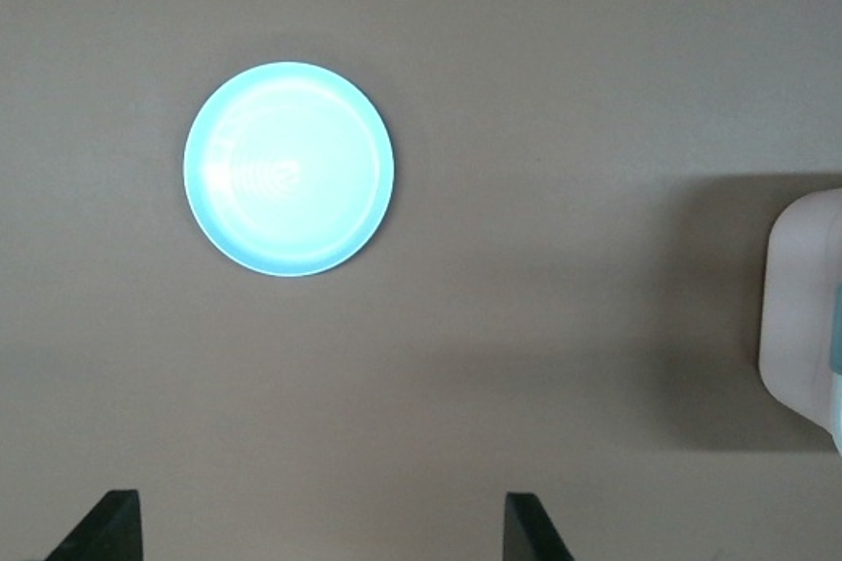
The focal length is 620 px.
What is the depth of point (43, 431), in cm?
59.4
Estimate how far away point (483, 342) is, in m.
0.572
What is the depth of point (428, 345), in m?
0.573
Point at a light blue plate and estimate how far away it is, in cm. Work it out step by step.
Position in the image: (286, 156)
Edge pixels: (289, 62), (289, 275)
Span in the image = 275 - 62 = 213 px
True span: about 18.5 cm
Depth = focal length * true span / span in the image = 620 * 18.5 / 213 = 53.8 cm
